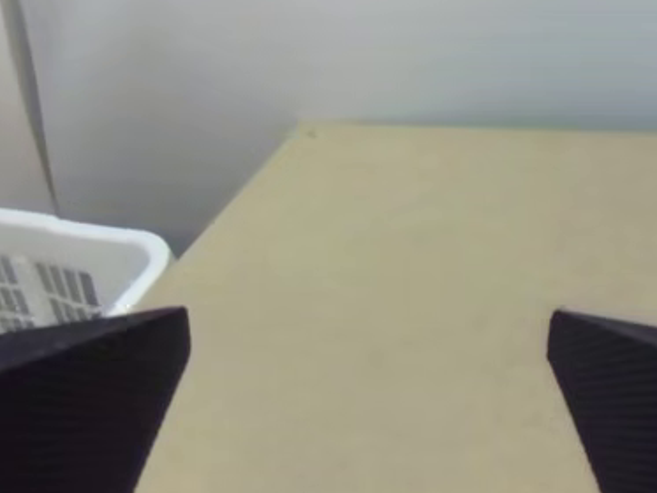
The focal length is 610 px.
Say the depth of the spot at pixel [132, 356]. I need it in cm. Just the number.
8.7
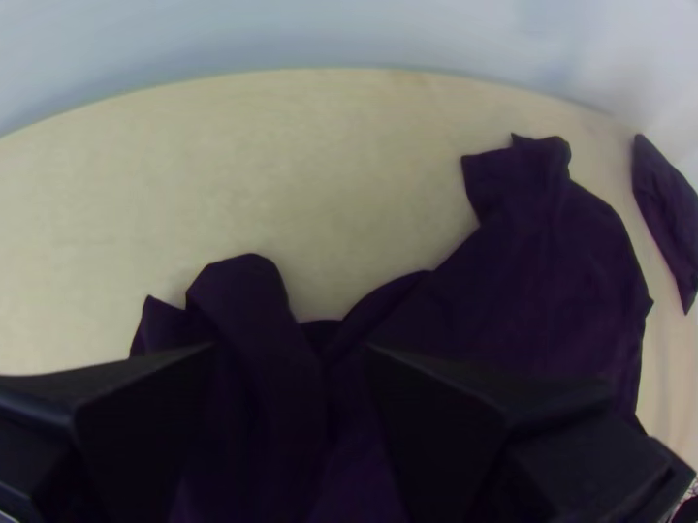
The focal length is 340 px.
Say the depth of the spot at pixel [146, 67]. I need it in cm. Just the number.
22.4
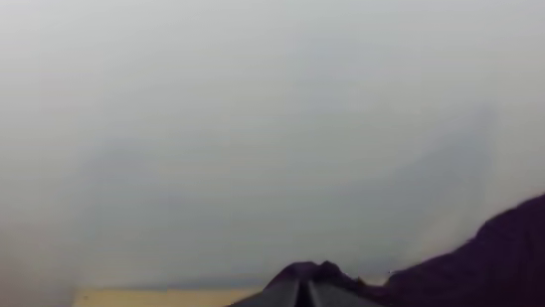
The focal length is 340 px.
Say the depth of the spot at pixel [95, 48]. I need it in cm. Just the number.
46.4
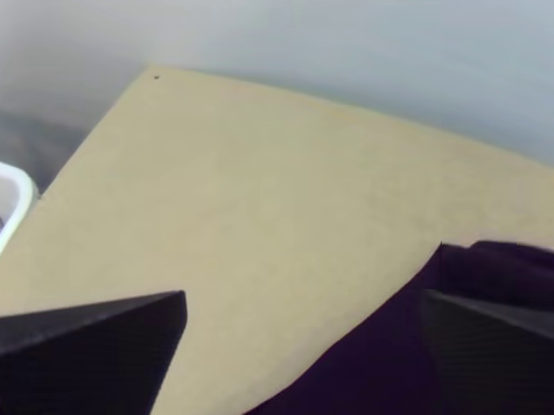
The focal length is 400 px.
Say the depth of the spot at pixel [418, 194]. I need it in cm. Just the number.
38.5
